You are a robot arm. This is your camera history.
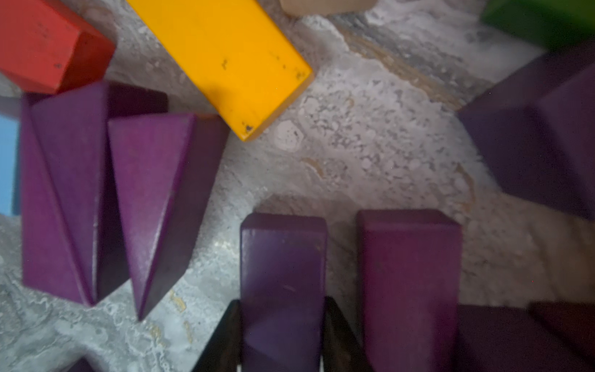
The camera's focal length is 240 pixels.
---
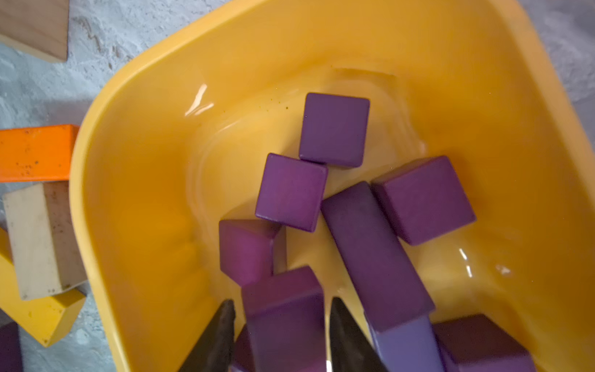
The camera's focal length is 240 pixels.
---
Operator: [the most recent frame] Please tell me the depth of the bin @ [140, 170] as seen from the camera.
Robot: 4.4in
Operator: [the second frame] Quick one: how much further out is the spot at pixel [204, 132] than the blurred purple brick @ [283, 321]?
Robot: 2.0in
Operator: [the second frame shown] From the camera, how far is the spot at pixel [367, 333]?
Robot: 5.7in
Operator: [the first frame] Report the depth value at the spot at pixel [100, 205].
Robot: 2.7in
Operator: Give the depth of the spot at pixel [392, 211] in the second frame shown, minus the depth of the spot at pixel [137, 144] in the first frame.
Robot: 2.1in
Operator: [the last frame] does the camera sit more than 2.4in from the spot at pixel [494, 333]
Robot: yes
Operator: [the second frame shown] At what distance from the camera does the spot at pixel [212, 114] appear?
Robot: 5.1in
